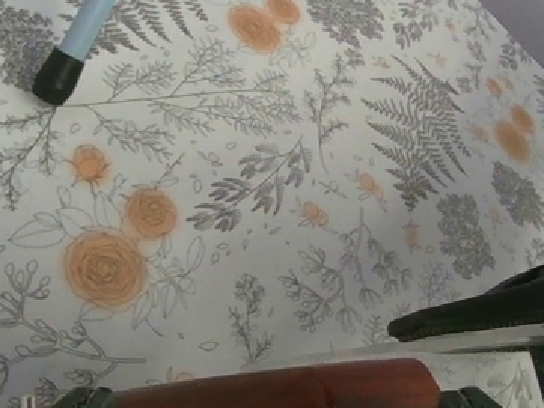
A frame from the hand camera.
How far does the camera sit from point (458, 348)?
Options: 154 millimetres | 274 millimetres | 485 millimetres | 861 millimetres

154 millimetres

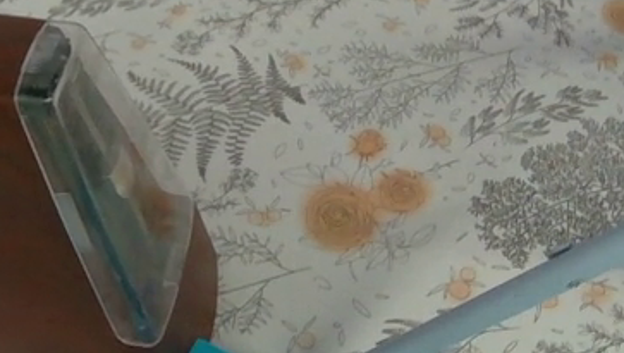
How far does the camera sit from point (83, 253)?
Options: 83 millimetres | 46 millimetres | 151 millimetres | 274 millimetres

274 millimetres

